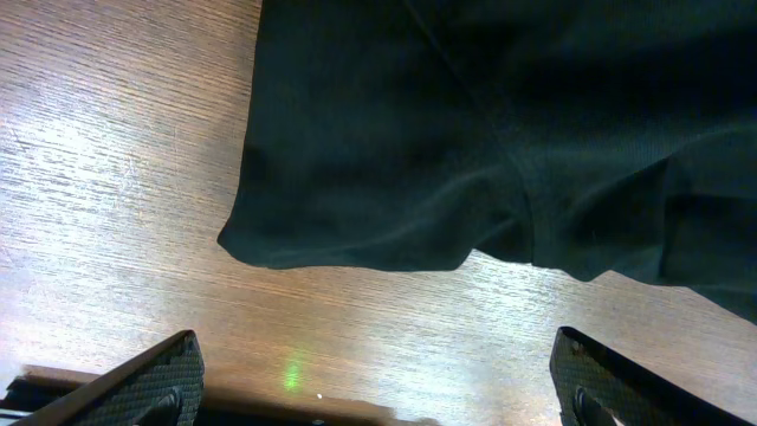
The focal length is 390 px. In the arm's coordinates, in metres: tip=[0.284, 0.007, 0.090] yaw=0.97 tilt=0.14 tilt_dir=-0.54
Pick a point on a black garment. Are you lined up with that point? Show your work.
Black garment: at (524, 129)
Going straight down, the gripper lands at: (376, 206)
Error right in the image ≈ 0.045 m
Error up in the image ≈ 0.037 m
Image right, in the arm's axes = (cos(yaw), sin(yaw)) = (cos(0.97), sin(0.97)) = (0.565, 0.825)
Image up, in the arm's axes = (-sin(yaw), cos(yaw)) = (-0.825, 0.565)
Move = error right × image right + error up × image up = 0.045 × (0.565, 0.825) + 0.037 × (-0.825, 0.565) = (-0.005, 0.058) m
Target = tip + move = (0.284, 0.007) + (-0.005, 0.058) = (0.279, 0.065) m
Length of the move = √((-0.005)² + 0.058²) = 0.058 m
Lined up (within 0.02 m)? 0.058 ≥ 0.02, so no
